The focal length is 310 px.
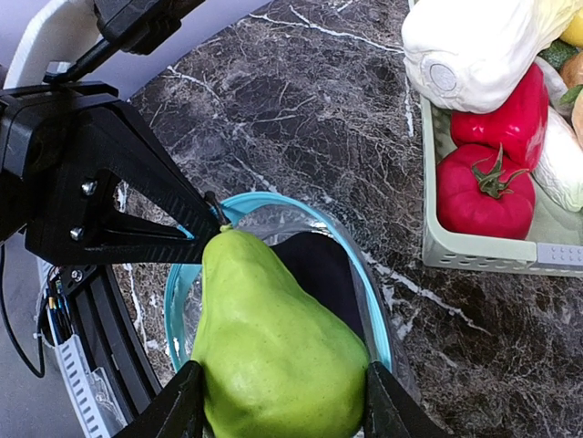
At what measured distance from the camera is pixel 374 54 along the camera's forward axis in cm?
32.7

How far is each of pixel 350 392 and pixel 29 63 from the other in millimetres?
150

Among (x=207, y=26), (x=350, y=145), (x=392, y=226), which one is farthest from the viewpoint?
(x=207, y=26)

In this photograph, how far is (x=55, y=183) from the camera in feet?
0.303

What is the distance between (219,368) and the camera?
82 mm

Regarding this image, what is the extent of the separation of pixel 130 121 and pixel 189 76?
346mm

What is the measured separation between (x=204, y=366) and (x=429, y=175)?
0.479ft

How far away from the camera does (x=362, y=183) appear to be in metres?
0.264

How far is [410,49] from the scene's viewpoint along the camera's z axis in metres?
0.148

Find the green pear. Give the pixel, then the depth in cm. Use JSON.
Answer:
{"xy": [273, 337], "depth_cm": 8.5}

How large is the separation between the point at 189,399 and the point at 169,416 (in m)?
0.014

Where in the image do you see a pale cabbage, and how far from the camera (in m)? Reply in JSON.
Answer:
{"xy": [484, 46], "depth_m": 0.119}

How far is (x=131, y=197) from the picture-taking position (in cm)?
33.7

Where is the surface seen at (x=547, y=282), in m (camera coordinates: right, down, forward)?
(0.210, 0.050, 0.184)

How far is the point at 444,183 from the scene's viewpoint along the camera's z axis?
179 millimetres

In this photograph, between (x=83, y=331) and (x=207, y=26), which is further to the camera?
(x=207, y=26)

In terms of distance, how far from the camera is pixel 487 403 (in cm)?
16.5

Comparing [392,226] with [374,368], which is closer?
[374,368]

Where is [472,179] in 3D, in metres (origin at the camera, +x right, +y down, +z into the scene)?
(0.119, -0.025, 0.170)
